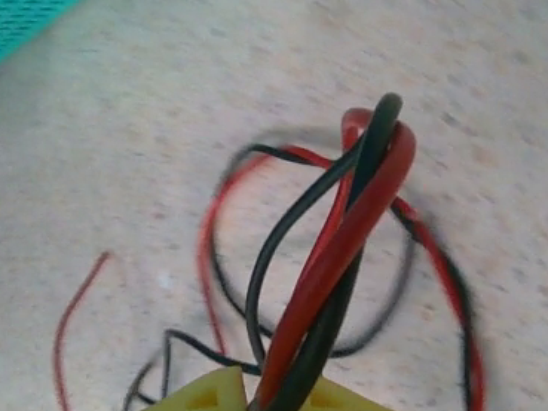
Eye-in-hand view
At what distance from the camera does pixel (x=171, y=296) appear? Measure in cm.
roughly 28.9 cm

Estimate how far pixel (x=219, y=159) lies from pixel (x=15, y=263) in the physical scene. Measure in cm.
roughly 22.7 cm

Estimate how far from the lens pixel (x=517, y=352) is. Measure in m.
roughly 0.175 m

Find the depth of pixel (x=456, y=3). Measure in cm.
roughly 18.5 cm

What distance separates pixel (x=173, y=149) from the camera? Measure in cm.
roughly 28.5 cm

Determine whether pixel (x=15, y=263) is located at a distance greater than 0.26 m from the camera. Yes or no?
yes

